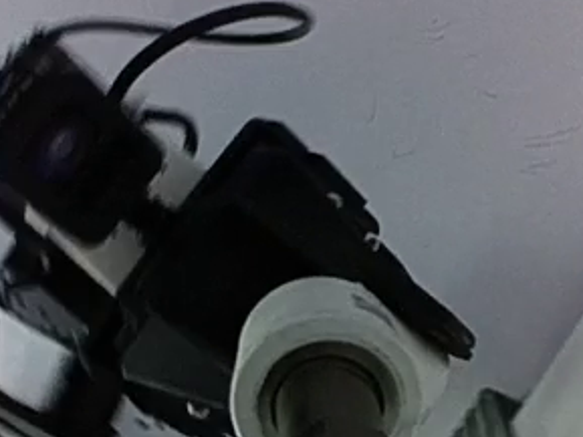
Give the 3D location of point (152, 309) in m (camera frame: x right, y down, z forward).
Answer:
(-0.041, 0.026, 0.199)

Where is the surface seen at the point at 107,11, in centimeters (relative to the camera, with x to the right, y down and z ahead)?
(-17.8, -20.1, 63.8)

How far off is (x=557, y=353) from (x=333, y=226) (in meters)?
0.551

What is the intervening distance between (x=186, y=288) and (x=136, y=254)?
28mm

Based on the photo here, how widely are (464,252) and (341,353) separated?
541 mm

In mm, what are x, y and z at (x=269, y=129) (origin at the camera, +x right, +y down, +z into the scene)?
(-7, -29, 225)

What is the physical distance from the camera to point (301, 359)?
0.433 feet

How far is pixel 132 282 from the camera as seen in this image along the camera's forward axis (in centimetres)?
21.6

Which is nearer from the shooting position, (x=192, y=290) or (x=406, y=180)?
(x=192, y=290)

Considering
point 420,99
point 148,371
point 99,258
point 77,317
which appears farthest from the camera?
point 420,99

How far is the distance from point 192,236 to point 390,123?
44.8cm

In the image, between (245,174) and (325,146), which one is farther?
(325,146)

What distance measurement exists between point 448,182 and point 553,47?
15.9cm

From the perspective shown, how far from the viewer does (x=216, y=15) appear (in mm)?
624

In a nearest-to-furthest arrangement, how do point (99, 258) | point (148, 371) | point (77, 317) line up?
point (148, 371)
point (99, 258)
point (77, 317)

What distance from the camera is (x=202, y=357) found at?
187 millimetres

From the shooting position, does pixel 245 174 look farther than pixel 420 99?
No

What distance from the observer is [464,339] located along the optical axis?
179 mm

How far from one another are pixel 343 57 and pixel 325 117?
0.058 m

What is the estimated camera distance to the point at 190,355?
0.189 meters

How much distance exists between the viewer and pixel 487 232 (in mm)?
640

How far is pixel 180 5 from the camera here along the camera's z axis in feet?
2.060

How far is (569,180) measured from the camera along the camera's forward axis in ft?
2.007
